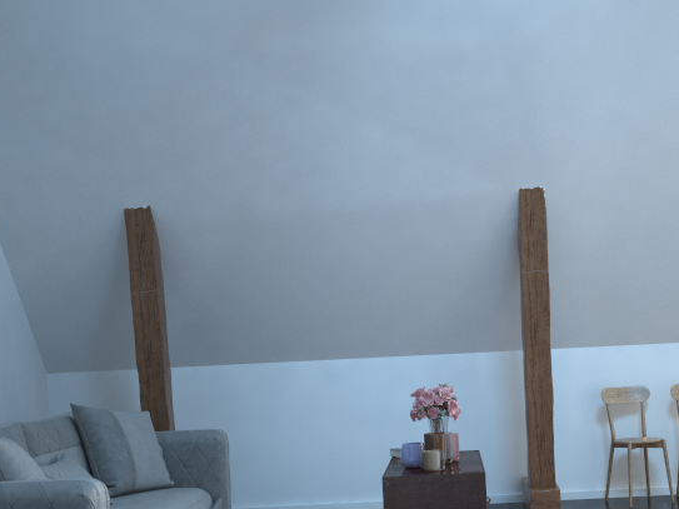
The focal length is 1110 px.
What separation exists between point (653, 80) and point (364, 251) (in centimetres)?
190

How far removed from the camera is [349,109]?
5.95m

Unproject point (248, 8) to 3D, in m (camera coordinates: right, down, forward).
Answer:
(-0.45, -1.22, 5.65)

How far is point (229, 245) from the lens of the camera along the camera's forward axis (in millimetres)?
6520

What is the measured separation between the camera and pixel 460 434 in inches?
271

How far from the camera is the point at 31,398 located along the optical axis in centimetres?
690

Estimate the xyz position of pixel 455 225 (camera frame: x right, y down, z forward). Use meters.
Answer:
(0.67, -0.17, 6.36)

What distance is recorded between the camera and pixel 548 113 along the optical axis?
5.90 m

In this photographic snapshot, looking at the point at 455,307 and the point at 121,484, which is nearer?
the point at 121,484

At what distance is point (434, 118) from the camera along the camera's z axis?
596 centimetres

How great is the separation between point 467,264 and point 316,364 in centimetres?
120

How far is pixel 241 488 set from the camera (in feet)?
23.0

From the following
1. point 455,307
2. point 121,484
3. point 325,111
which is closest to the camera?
point 121,484

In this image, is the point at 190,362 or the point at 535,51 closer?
the point at 535,51

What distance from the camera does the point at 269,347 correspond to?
22.9ft

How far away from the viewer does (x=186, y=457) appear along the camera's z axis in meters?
6.01

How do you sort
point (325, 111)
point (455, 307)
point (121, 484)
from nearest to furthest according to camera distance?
point (121, 484), point (325, 111), point (455, 307)

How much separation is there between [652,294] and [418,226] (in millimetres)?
1508

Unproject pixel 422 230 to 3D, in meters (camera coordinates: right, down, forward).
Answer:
(0.48, -0.14, 6.39)

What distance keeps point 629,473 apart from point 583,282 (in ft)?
3.83

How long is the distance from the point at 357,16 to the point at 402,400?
2.50 m

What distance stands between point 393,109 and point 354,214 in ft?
2.32
